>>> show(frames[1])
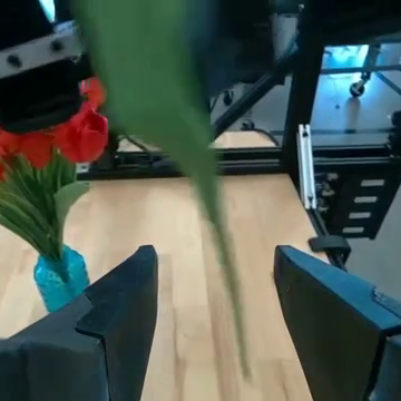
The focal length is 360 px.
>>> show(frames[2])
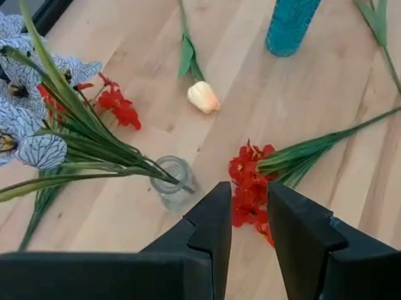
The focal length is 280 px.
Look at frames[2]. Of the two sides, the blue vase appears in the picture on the right.
